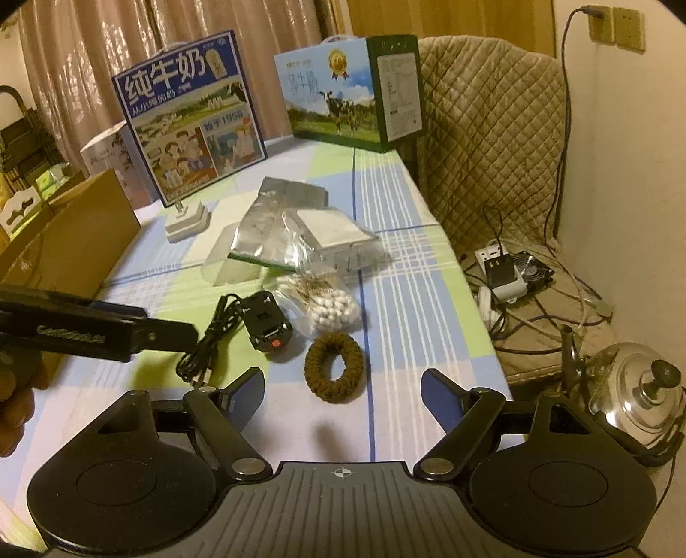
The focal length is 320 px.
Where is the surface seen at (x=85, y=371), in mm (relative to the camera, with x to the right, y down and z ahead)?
(-286, 83, 265)

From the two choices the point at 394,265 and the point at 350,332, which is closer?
the point at 350,332

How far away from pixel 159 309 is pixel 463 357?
12.27 inches

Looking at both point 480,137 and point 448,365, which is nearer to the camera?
point 448,365

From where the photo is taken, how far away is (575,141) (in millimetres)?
556

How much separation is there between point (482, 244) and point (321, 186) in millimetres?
522

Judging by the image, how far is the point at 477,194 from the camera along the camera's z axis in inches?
27.54

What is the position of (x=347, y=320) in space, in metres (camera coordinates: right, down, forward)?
(0.003, 0.017, 0.240)

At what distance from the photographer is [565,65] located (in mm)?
471

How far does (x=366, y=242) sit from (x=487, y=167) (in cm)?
56.1

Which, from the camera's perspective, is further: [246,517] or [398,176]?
[398,176]

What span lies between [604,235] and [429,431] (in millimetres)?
697

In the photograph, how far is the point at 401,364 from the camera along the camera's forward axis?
22.0 cm

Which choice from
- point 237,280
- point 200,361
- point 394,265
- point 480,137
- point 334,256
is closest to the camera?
point 200,361

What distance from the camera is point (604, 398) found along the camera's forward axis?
29.7 centimetres

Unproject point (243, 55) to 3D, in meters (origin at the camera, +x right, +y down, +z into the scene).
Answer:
(-0.474, -1.160, 1.160)

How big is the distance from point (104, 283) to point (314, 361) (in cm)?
38.6

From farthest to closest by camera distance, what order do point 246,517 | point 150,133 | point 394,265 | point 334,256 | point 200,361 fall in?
1. point 150,133
2. point 394,265
3. point 334,256
4. point 200,361
5. point 246,517

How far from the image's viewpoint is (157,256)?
404 mm

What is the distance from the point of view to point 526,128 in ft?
1.916

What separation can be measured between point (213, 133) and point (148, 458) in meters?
0.585

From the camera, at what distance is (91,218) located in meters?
0.361

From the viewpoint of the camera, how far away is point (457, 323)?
0.235 m
